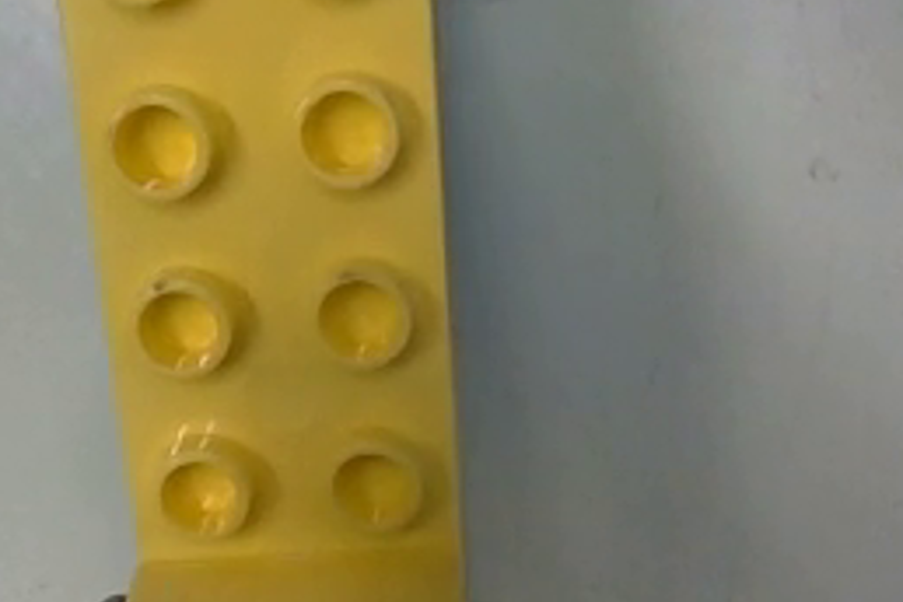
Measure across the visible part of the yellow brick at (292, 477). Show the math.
Actual size: about 3.1 cm
Opposite edges: (132, 487), (457, 467)
Size in the image = sqrt((457 - 132)^2 + (487 - 467)^2) = 326 px
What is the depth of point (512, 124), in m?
0.177
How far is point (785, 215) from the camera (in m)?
0.176
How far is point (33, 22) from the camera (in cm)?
18.0
